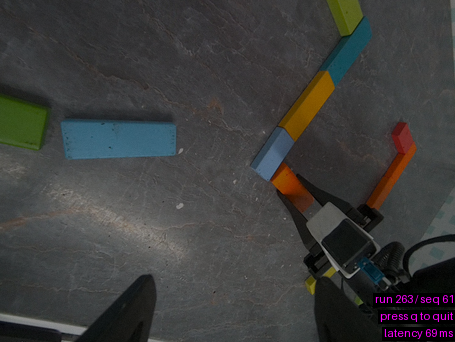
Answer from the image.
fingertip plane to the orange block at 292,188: 191mm
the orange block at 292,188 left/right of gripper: right
